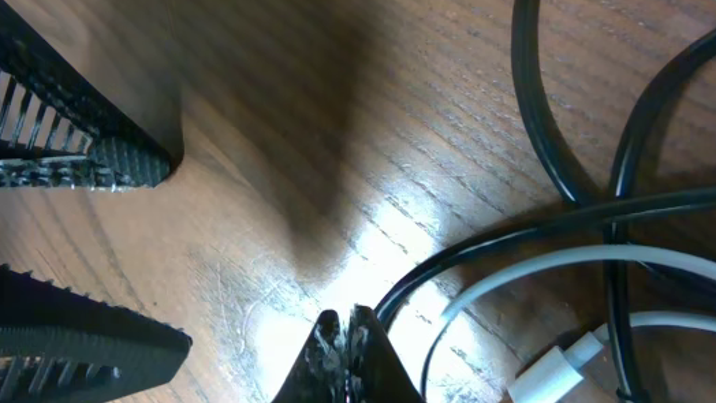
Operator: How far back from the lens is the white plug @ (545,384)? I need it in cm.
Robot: 11.1cm
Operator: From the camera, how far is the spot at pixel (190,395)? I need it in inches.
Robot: 6.5in
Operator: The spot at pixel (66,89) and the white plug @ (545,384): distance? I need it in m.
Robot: 0.158m
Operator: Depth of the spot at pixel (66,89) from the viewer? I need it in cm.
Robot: 13.0cm
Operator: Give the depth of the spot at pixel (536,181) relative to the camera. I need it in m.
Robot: 0.110m
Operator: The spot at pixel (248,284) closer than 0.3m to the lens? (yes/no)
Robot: yes
